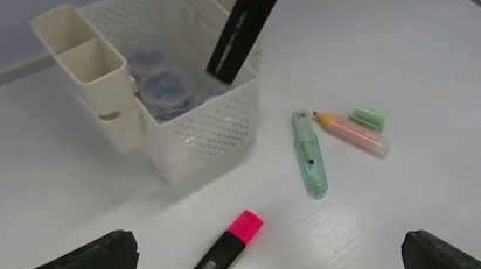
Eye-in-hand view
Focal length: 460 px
Q1. you're the gripper. is the pink-black marker at pixel 225,252 less than 20 centimeters from your fingertips? True or false?
A1. false

Q2. Am I, at my fingertips, closer than 20 centimeters to the white organizer at pixel 88,37? True or false?
A2. false

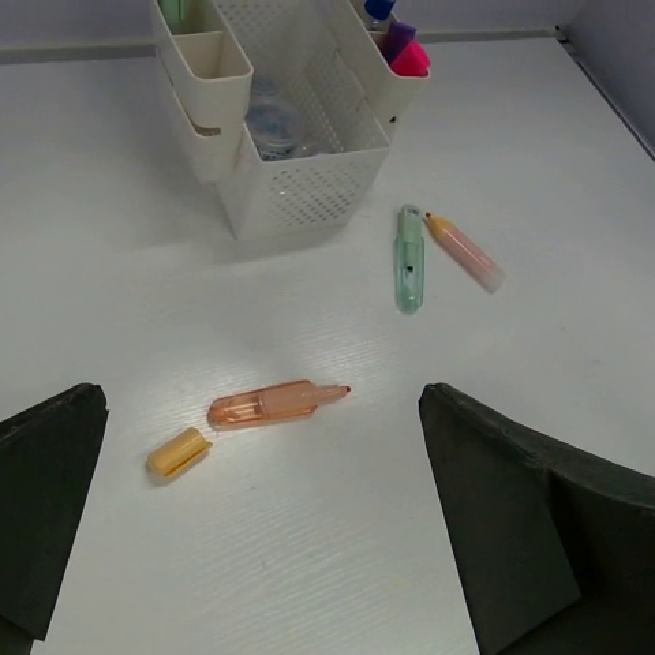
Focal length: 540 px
Q3. you're the gripper. is the white organizer at pixel 325,62 less than 20 centimeters from your fingertips? True or false?
A3. false

Q4. Am I, at my fingertips, closer than 90 centimeters to the mint green marker at pixel 410,239? True or false?
A4. true

